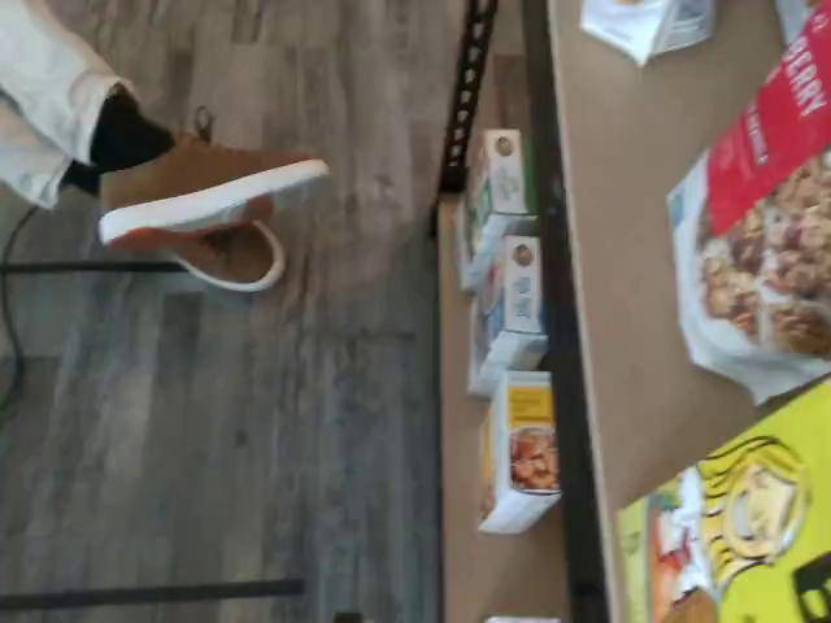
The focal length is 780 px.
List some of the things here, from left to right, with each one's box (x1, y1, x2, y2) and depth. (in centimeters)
brown shoe: [99, 134, 329, 249]; 104.1 cm
brown shoe: [170, 221, 286, 292]; 113.2 cm
yellow and white box: [469, 235, 548, 397]; 87.7 cm
yellow and white box: [479, 373, 561, 533]; 80.8 cm
yellow and white box: [618, 383, 831, 623]; 22.8 cm
red and white granola bag: [667, 0, 831, 402]; 31.7 cm
white bag: [669, 152, 831, 404]; 33.1 cm

